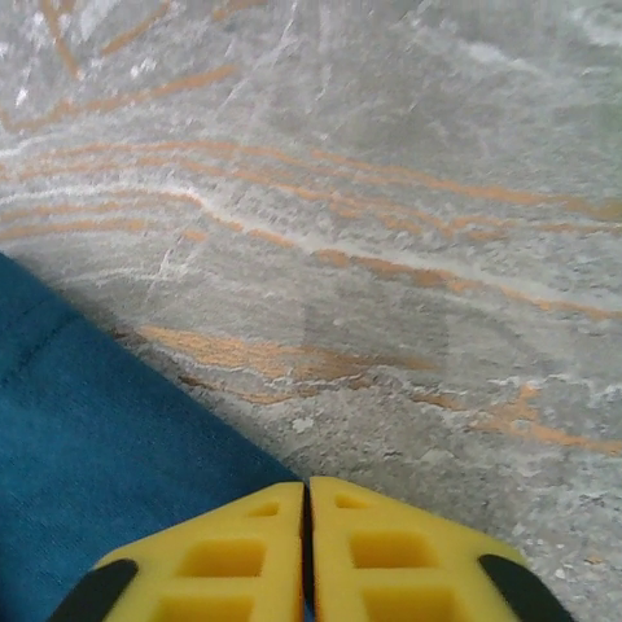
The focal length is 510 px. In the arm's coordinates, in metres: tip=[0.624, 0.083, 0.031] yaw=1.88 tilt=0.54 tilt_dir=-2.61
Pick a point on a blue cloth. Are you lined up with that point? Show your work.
Blue cloth: at (42, 450)
Going straight down, the gripper lands at: (310, 494)
Offset right in the image ≈ -0.051 m
Offset up in the image ≈ 0.010 m
Image right, in the arm's axes = (cos(yaw), sin(yaw)) = (cos(1.88), sin(1.88)) = (-0.304, 0.953)
Image up, in the arm's axes = (-sin(yaw), cos(yaw)) = (-0.953, -0.304)
Move = offset right × image right + offset up × image up = -0.051 × (-0.304, 0.953) + 0.010 × (-0.953, -0.304) = (0.006, -0.052) m
Target = tip + move = (0.624, 0.083) + (0.006, -0.052) = (0.630, 0.031) m
Length of the move = √(0.006² + (-0.052)²) = 0.052 m
Lined up (within 0.02 m)? 0.052 ≥ 0.02, so no
